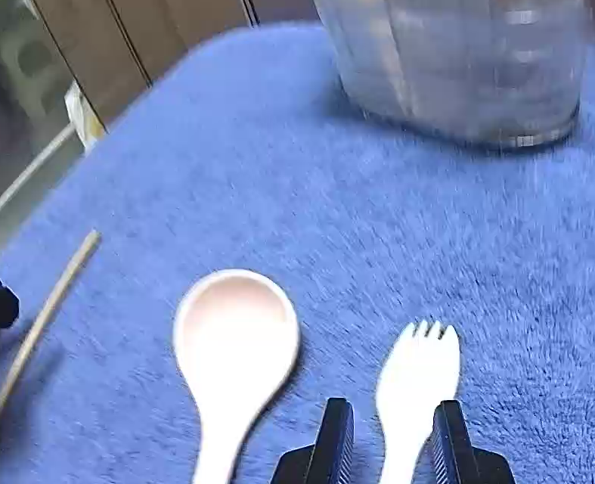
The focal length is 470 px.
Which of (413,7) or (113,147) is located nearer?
(413,7)

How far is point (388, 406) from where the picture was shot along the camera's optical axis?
144 mm

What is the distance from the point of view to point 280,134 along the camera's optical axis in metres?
0.276

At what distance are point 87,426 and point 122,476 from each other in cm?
3.5

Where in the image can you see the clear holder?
(457, 43)

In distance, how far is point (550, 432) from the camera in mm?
122

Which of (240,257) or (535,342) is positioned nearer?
(535,342)

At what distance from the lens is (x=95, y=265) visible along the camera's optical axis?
0.260 m

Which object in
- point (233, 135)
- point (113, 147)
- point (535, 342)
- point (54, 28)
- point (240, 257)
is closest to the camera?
point (535, 342)

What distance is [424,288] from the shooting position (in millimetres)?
174

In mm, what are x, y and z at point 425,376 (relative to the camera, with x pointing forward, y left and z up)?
(147, -42, -45)

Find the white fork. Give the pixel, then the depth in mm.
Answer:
[400,444], 134 mm

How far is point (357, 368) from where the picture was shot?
16.2 cm

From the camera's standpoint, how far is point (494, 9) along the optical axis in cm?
15.3

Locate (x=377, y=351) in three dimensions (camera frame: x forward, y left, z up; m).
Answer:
(0.164, -0.029, -0.040)

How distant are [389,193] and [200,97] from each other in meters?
0.203

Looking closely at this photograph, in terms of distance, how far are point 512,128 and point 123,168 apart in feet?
0.846

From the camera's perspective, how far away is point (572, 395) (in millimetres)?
127
